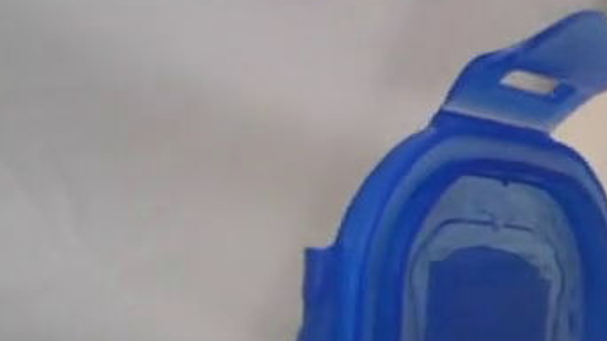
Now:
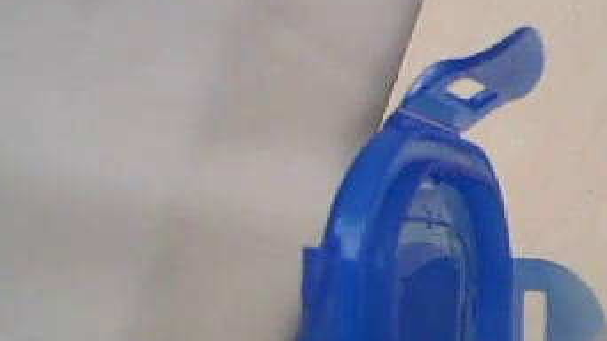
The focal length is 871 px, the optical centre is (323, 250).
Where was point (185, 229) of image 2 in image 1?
[352, 169]
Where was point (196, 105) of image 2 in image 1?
[384, 43]
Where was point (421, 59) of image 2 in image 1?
out of view
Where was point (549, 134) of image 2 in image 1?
out of view
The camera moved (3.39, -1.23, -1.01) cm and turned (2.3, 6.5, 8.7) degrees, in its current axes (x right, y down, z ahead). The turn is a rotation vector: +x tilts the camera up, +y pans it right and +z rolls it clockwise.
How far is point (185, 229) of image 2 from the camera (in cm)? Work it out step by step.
Same point in image 1: (352, 169)
Lens distortion: small
Without the rotation = (352, 169) rotated by (-2.3, -6.5, -8.7) degrees = (243, 208)
Disparity in x = 243 - 185 = 58 px
Pixels from centre = 243 - 323 = -80 px
Depth = (focal length * move right - pixels from centre * move ahead) / disparity = (871 * 3.39 - (-80) * (-1.01)) / 58 = (2952.69 - 80.8) / 58 = 2871.89 / 58 = 49.5 cm
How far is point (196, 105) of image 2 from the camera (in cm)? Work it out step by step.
Same point in image 1: (384, 43)
Lens distortion: small
Without the rotation = (384, 43) rotated by (-2.3, -6.5, -8.7) degrees = (256, 80)
Disparity in x = 256 - 196 = 60 px
Pixels from centre = 256 - 323 = -67 px
Depth = (focal length * move right - pixels from centre * move ahead) / disparity = (871 * 3.39 - (-67) * (-1.01)) / 60 = (2952.69 - 67.67) / 60 = 2885.02 / 60 = 48.1 cm
